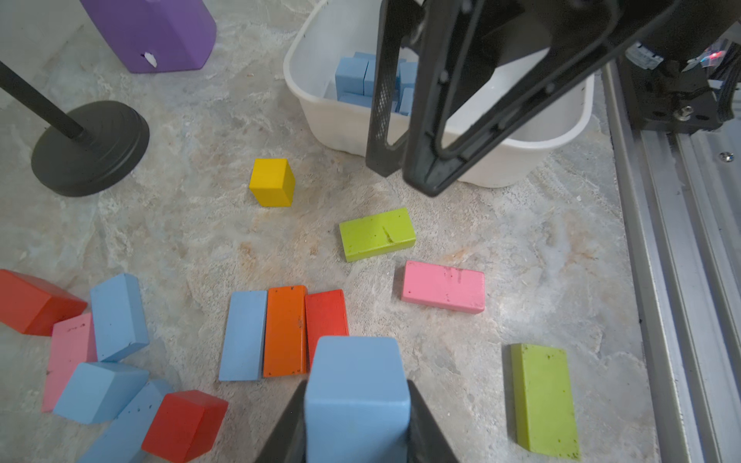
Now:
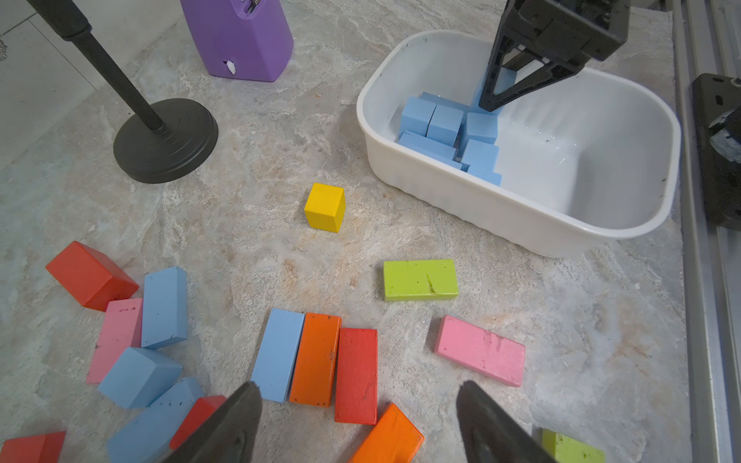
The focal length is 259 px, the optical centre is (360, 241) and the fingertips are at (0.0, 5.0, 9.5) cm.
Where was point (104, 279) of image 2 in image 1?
[43, 301]
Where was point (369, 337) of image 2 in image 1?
[335, 298]
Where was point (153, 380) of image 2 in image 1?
[115, 389]
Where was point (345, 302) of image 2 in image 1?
[308, 271]
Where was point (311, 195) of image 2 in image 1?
[253, 171]
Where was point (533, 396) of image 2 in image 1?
[499, 318]
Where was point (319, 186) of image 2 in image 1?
[261, 161]
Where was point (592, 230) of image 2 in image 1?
[528, 145]
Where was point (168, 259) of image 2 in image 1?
[114, 269]
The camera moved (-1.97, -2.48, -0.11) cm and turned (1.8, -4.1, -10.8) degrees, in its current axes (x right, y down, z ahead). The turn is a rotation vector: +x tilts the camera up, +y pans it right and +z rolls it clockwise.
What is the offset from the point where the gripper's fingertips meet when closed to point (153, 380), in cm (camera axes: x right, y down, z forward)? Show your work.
Same point in image 1: (115, 389)
Lens distortion: small
With the camera's turn undone = (115, 389) rotated by (-1.8, 4.1, 10.8) degrees = (122, 345)
Parallax in y = 345 - 380 = -35 px
Pixels from centre = 345 - 241 = 104 px
Depth = (focal length * move down - pixels from centre * move ahead) / parallax = (259 * (-2.48) - 104 * (-0.11)) / (-35) = (-642.32 - (-11.44)) / (-35) = -630.88 / (-35) = 18.0 cm
Right of the camera ≈ -14.4 cm
Down from the camera ≈ 9.0 cm
From the fingertips = (right, down, depth) - fingertips = (-14.4, 9.0, 18.0) - (0.0, 5.0, 9.5) = (-14.4, 4.0, 8.5) cm
If I closed now, would that point be between the fingertips? no
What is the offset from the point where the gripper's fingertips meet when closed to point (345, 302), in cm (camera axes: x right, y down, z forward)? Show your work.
Same point in image 1: (308, 271)
Lens distortion: small, but non-square pixels can throw off triangulation
Estimated depth ≈ 22.0 cm
Right of the camera ≈ -1.2 cm
Down from the camera ≈ 4.8 cm
From the fingertips = (right, down, depth) - fingertips = (-1.2, 4.8, 22.0) - (0.0, 5.0, 9.5) = (-1.2, -0.2, 12.5) cm
If I closed now, would that point be between the fingertips? no
